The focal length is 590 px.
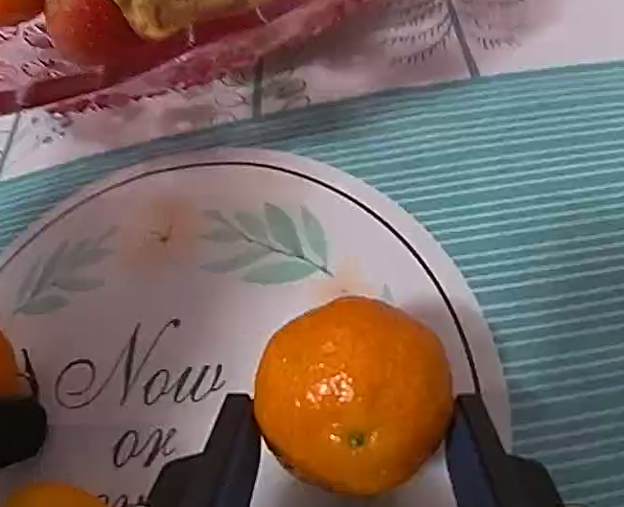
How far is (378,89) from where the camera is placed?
7.95 inches

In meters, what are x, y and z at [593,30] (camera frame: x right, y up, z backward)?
(0.106, 0.086, -0.193)

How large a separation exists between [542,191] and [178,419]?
0.123 meters

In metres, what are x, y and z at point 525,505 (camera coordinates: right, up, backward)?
(0.033, -0.039, -0.081)

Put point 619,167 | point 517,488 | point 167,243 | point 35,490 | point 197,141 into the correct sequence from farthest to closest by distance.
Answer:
1. point 197,141
2. point 167,243
3. point 619,167
4. point 35,490
5. point 517,488

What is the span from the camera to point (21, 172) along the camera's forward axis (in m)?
0.234

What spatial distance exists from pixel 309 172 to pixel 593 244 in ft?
0.301

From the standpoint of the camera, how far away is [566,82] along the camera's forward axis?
18.3 cm

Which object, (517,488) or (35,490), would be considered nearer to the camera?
(517,488)

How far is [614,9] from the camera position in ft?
0.647

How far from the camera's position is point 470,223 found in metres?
0.164

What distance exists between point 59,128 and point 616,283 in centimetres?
22.9

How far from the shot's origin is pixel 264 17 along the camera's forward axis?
12.8 cm

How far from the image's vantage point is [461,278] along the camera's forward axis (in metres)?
0.155

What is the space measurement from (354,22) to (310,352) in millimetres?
165

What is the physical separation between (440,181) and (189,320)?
86 millimetres

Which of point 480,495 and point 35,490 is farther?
point 35,490

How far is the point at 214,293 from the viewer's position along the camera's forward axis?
17.4 centimetres

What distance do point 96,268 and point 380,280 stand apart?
3.85 inches

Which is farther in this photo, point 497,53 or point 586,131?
point 497,53

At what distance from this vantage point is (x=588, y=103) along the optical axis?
0.577 feet

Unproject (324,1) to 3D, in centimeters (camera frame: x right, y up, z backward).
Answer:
(0.2, 6.3, -13.8)

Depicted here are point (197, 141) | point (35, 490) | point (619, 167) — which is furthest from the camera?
point (197, 141)
